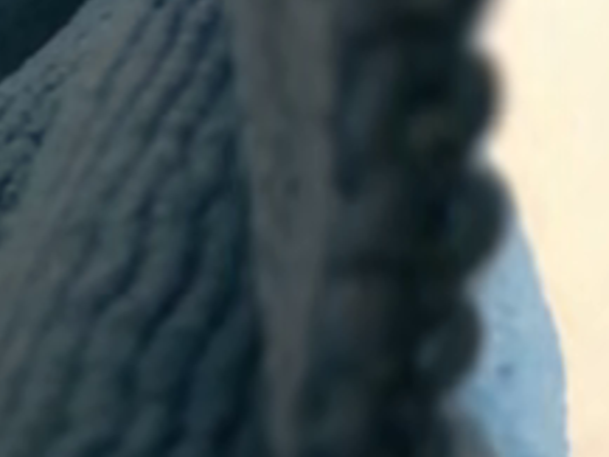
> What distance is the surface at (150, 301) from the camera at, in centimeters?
6.6 cm.
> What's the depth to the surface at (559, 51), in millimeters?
302 mm.
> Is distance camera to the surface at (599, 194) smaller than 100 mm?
No.
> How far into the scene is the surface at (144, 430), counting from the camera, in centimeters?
6.1 cm.
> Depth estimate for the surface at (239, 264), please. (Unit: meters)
0.068 m.
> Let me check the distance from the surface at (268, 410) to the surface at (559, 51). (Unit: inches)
10.4 in.
